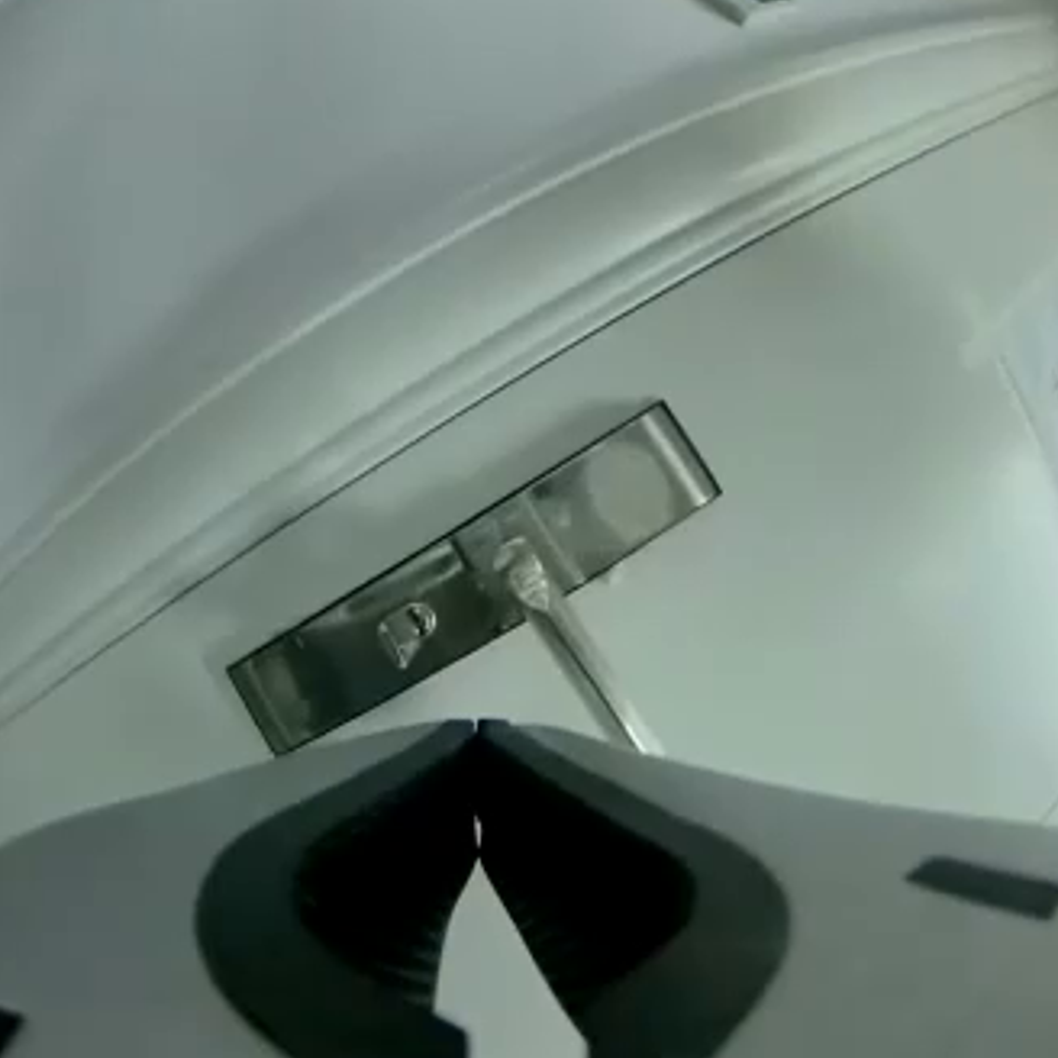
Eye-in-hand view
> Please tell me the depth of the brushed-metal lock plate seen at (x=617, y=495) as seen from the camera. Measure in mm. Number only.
279
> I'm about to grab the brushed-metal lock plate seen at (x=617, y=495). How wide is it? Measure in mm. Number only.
64
